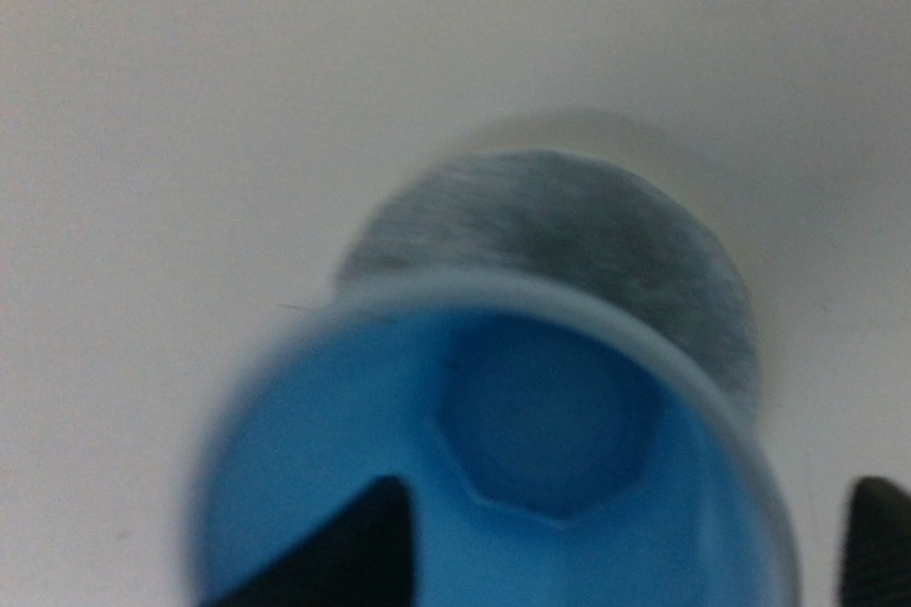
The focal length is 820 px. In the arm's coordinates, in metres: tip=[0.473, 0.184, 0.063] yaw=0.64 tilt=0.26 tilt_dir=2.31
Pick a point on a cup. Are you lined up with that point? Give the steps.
Cup: at (544, 435)
Spot straight below the gripper: (614, 467)
Offset right in the picture ≈ -0.014 m
Offset up in the picture ≈ 0.006 m
Picture right, in the arm's axes = (cos(yaw), sin(yaw)) = (cos(0.64), sin(0.64)) = (0.802, 0.597)
Picture up, in the arm's axes = (-sin(yaw), cos(yaw)) = (-0.597, 0.802)
Move = offset right × picture right + offset up × picture up = -0.014 × (0.802, 0.597) + 0.006 × (-0.597, 0.802) = (-0.015, -0.004) m
Target = tip + move = (0.473, 0.184) + (-0.015, -0.004) = (0.458, 0.180) m
Length of the move = √((-0.015)² + (-0.004)²) = 0.016 m
Lined up (within 0.02 m)? 0.016 < 0.02, so yes
